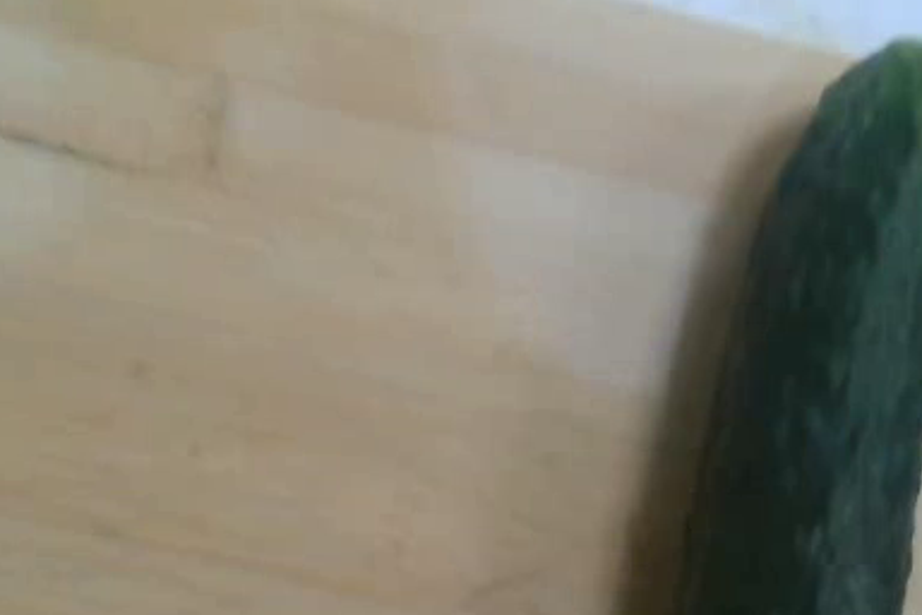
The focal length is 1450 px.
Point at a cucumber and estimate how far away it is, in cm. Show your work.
Location: (817, 529)
Edge pixels: (699, 478), (915, 513)
Size in pixels = sqrt((915 - 699)**2 + (513 - 478)**2) = 219 px
True size ~ 3.7 cm
Depth = focal length * true size / size in pixels = 1450 * 3.7 / 219 = 24.5 cm
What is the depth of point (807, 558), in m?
0.235
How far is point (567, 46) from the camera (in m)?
0.307
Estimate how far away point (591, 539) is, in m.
0.267
